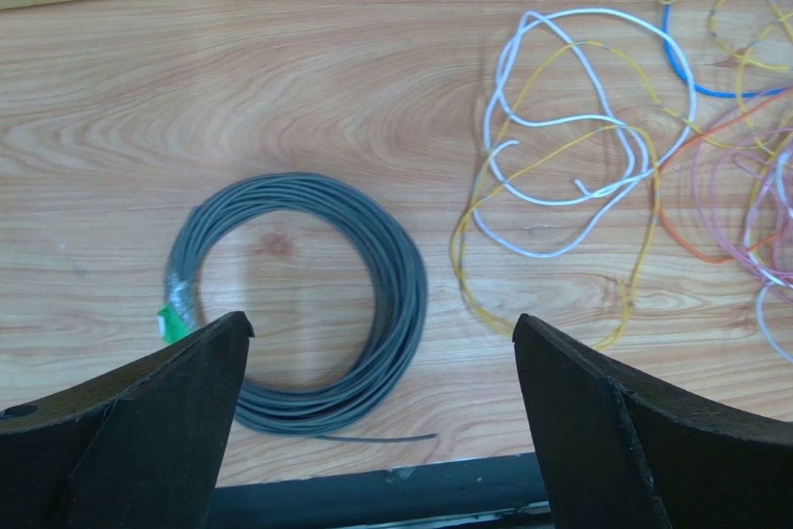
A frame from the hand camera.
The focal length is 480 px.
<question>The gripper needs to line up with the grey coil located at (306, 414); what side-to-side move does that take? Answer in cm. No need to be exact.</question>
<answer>Roughly 4 cm to the left for the grey coil located at (306, 414).</answer>
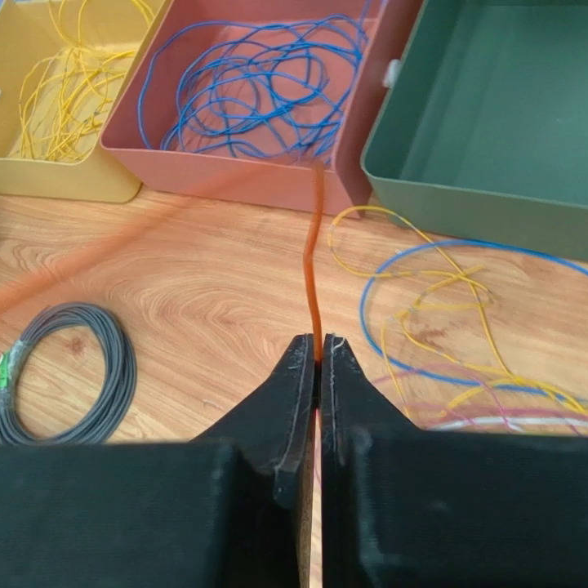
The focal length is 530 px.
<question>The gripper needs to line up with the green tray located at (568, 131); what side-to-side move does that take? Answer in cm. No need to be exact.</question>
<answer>Roughly 16 cm to the right for the green tray located at (568, 131).</answer>
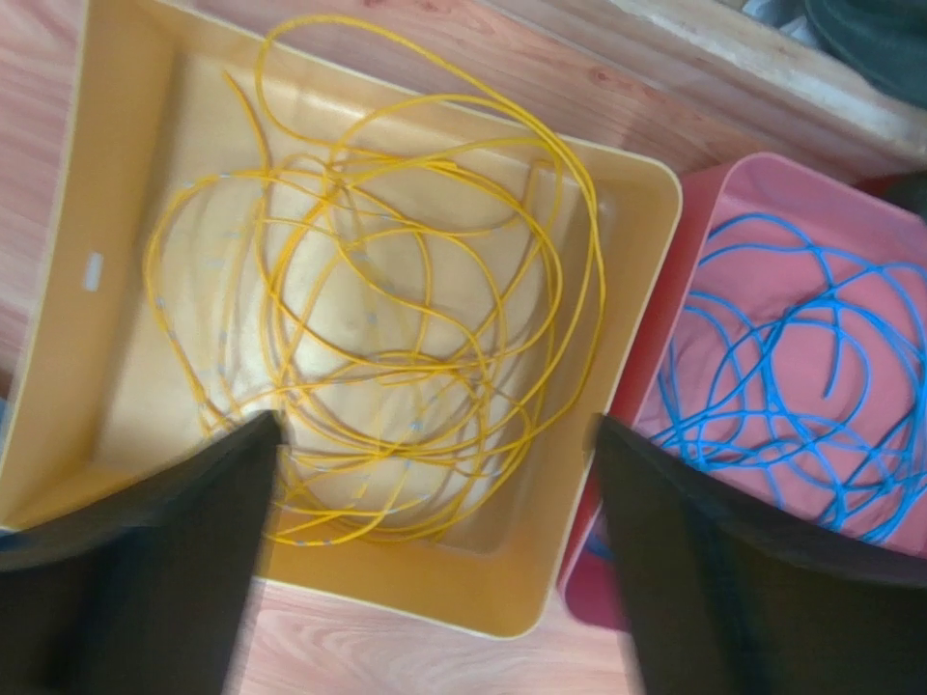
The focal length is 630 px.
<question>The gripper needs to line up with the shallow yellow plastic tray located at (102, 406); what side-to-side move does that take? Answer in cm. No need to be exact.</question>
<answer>Roughly 14 cm to the left for the shallow yellow plastic tray located at (102, 406).</answer>
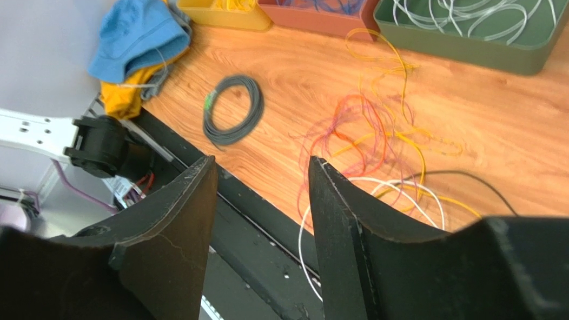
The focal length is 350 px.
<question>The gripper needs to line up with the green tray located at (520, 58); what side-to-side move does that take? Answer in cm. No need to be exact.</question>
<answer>Roughly 26 cm to the right for the green tray located at (520, 58).</answer>
